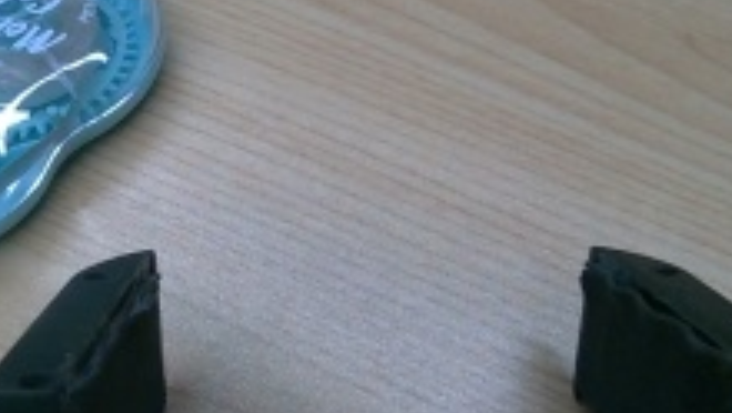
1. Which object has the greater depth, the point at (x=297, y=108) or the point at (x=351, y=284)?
The point at (x=297, y=108).
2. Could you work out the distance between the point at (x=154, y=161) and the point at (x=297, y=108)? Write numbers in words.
Three centimetres.
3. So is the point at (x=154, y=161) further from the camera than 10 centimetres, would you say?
Yes.
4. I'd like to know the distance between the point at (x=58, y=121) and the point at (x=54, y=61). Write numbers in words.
One centimetre.
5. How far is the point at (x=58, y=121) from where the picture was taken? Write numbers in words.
Twelve centimetres.
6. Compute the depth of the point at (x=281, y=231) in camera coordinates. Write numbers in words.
Twelve centimetres.
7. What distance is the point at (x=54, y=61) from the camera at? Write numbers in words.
Twelve centimetres.
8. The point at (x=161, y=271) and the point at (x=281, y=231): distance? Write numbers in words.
Two centimetres.
